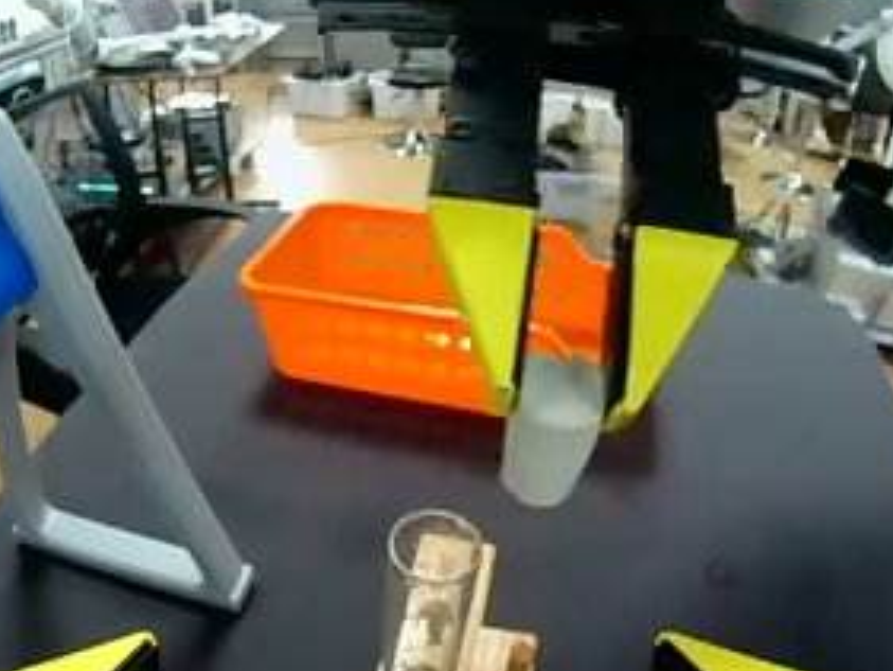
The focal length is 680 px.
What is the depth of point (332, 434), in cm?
47.0
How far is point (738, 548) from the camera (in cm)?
38.7
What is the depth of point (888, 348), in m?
1.911
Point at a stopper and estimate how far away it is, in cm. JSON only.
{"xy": [545, 434], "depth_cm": 12.1}
